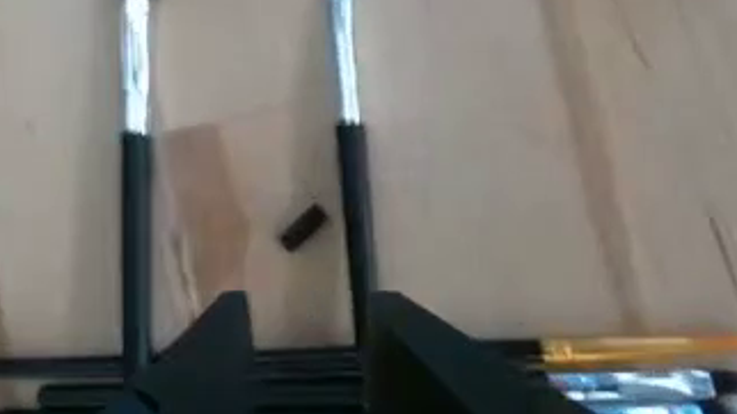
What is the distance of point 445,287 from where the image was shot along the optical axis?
0.511ft

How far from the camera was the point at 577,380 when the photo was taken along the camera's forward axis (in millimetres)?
152

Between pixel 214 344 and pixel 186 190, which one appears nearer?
pixel 214 344

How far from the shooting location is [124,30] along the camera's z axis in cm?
15.0

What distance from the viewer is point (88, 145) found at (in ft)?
0.504

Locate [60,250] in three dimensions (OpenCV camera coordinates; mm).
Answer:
(-67, 10, 153)

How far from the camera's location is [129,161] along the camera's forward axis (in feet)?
0.483

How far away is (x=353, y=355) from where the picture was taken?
5.97 inches

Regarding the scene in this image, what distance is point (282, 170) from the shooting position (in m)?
0.155

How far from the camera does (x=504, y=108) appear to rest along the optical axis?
15.6 cm

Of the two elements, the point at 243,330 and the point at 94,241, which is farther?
the point at 94,241

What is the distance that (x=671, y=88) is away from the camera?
157 millimetres

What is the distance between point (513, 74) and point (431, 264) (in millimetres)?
42

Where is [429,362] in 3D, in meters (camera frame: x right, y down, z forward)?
(0.006, 0.017, 0.082)

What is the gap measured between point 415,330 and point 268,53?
0.084 m

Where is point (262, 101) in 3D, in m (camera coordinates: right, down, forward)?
(-0.023, -0.022, 0.155)

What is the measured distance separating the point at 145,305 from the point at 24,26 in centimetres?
6.8

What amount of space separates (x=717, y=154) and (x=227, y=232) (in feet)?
0.323

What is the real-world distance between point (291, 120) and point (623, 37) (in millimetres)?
68

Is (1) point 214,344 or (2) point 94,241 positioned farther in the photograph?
(2) point 94,241

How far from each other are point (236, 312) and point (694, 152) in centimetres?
10.5
